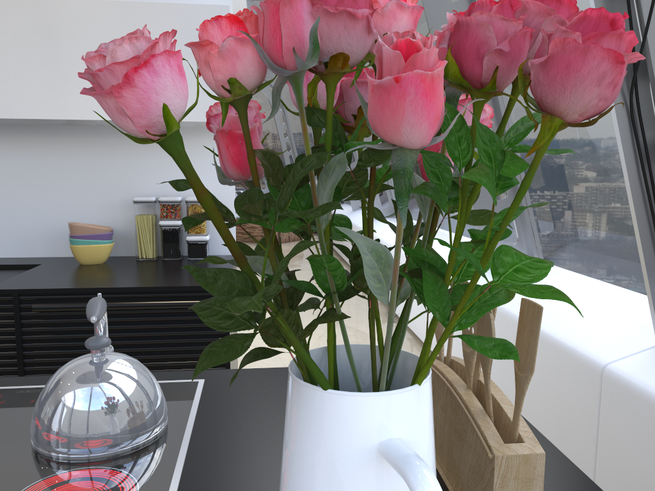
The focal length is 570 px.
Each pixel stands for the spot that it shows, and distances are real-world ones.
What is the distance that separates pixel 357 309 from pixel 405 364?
16.0 feet

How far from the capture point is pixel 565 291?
2.76 metres

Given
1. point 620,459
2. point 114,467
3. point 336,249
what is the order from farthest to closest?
1. point 336,249
2. point 620,459
3. point 114,467

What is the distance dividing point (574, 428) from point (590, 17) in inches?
85.5

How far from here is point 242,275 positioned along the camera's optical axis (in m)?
0.36

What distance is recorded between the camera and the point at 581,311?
248 cm

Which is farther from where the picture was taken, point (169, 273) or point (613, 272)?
point (613, 272)

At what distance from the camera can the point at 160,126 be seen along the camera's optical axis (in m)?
0.30

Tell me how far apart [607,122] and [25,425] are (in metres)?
2.39

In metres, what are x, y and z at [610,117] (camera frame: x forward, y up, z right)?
(2.39, 0.54, 1.19)

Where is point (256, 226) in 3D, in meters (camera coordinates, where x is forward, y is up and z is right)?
(10.10, 0.34, -1.27)

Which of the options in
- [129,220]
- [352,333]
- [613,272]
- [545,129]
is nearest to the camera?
[545,129]

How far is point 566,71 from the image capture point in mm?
325

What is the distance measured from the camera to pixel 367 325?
189 inches

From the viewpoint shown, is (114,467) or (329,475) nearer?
(329,475)

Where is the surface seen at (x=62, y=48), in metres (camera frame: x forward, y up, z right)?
(2.47, 0.86, -1.15)

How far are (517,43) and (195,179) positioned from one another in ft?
0.77

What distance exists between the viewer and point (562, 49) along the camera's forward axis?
326mm

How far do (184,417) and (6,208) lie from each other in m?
2.32

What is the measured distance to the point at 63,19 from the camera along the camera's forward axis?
246cm

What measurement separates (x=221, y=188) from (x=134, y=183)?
443 mm

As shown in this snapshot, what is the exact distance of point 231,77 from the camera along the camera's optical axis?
39 centimetres

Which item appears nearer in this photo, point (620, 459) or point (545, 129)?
point (545, 129)
